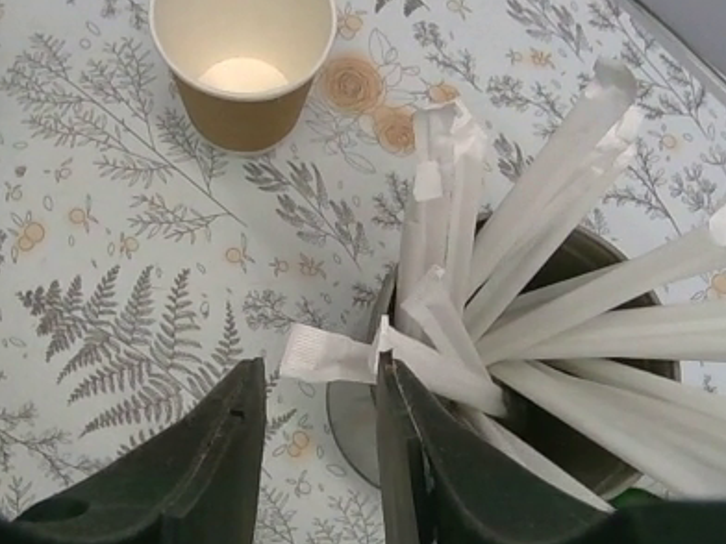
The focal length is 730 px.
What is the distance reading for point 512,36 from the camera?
46.7 centimetres

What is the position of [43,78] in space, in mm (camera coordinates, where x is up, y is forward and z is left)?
(111, 410, 184)

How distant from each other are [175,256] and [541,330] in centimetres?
21.0

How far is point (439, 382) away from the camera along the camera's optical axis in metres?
0.237

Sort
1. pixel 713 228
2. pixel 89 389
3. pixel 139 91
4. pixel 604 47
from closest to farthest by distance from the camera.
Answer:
pixel 713 228
pixel 89 389
pixel 139 91
pixel 604 47

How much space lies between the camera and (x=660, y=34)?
1.596 ft

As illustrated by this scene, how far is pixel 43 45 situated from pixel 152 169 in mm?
101

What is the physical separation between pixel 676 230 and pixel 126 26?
13.84 inches

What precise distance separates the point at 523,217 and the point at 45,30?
1.055ft

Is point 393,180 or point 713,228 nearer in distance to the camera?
point 713,228

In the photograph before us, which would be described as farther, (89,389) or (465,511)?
(89,389)

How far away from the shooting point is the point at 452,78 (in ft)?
1.482

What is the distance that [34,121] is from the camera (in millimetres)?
402

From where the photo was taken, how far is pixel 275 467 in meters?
0.372

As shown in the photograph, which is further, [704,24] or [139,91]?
[704,24]

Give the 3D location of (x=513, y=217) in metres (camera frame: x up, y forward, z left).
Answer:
(0.018, 0.243, -0.049)

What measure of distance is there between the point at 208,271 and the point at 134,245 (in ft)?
0.141

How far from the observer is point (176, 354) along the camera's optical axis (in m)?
0.380

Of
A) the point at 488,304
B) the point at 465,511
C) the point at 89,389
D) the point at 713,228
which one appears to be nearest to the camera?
the point at 465,511

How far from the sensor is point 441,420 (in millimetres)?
109

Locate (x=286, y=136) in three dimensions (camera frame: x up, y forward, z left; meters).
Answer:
(0.077, 0.410, 0.044)

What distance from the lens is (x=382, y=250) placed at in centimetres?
41.3

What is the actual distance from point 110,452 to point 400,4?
0.317 m
